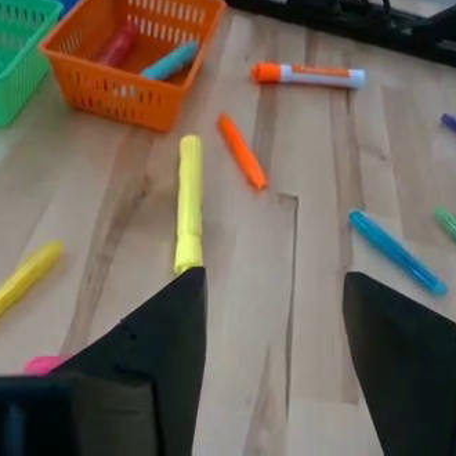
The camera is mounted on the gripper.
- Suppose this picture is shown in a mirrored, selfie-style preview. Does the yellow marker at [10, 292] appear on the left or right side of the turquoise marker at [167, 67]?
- right
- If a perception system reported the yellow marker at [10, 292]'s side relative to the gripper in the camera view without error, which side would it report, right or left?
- left
